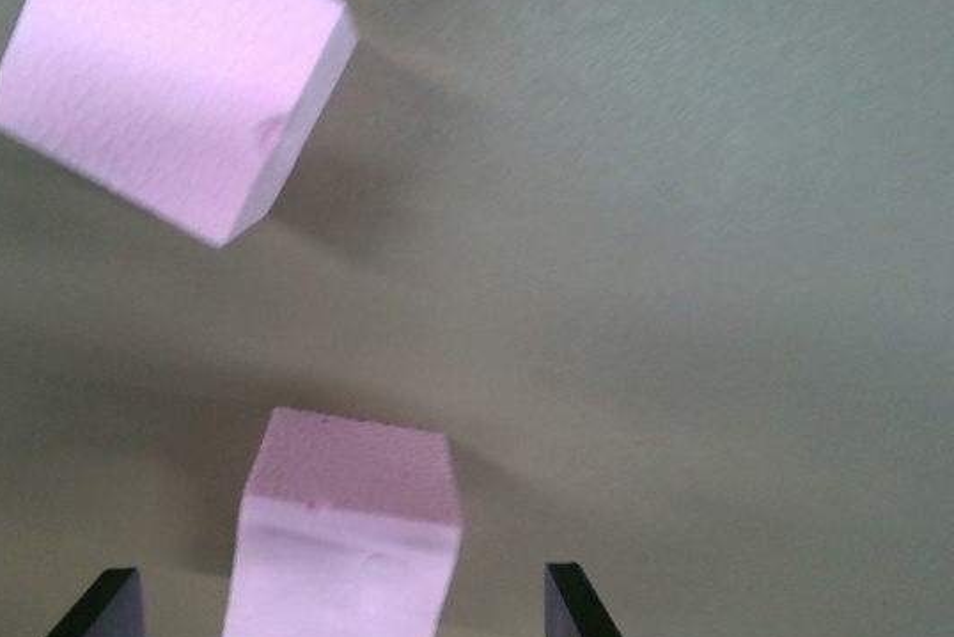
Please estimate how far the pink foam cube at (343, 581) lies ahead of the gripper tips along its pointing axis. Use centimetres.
2.0
